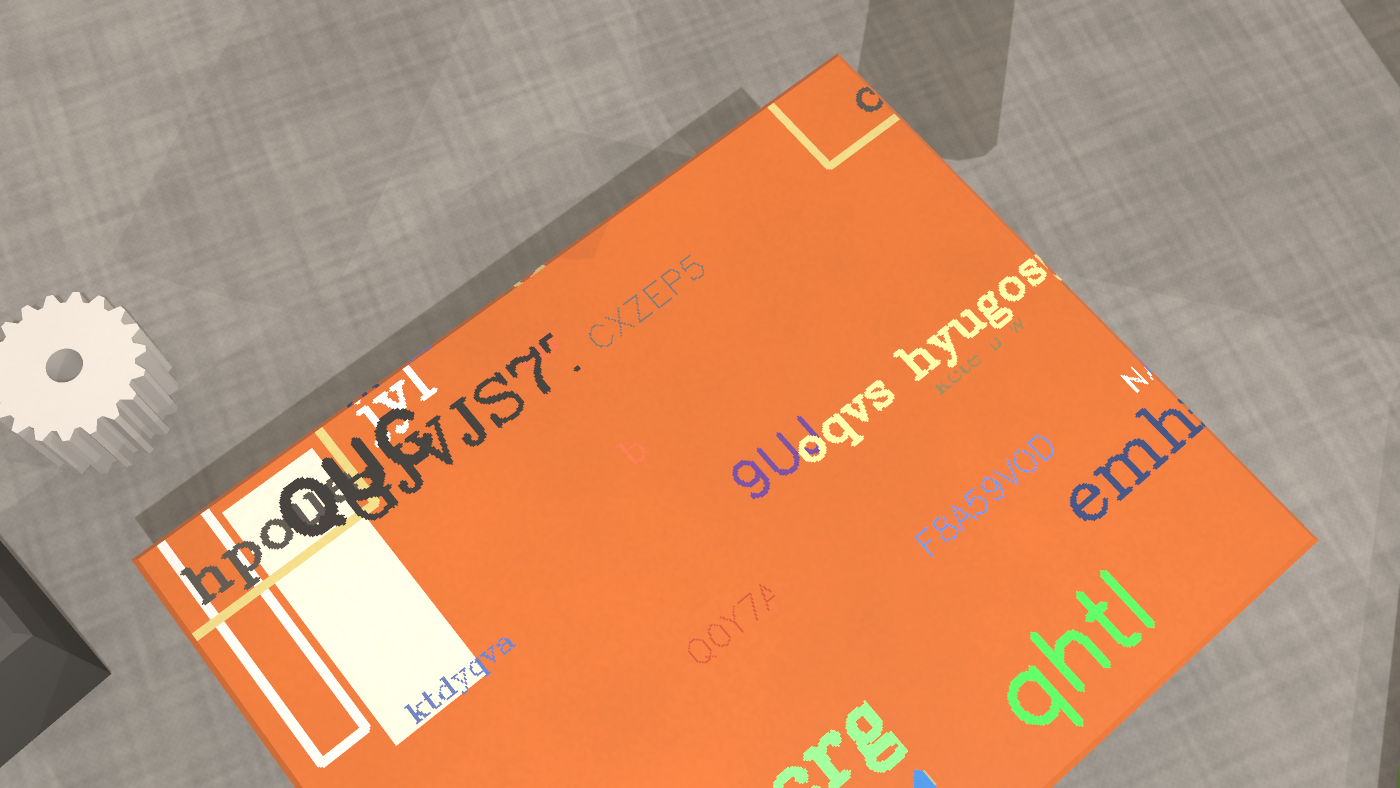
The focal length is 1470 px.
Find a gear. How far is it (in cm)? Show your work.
Location: (83, 383)
Edge pixels: (89, 302), (89, 466)
Size in pixels = 466 - 302 = 164 px
Actual size ≈ 2.5 cm
Depth = focal length · actual size / size in pixels = 1470 · 2.5 / 164 = 22.4 cm
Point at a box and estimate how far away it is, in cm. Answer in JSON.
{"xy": [737, 505], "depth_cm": 18.9}
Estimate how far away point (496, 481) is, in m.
0.19
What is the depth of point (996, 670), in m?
0.18
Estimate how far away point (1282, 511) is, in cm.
19.1
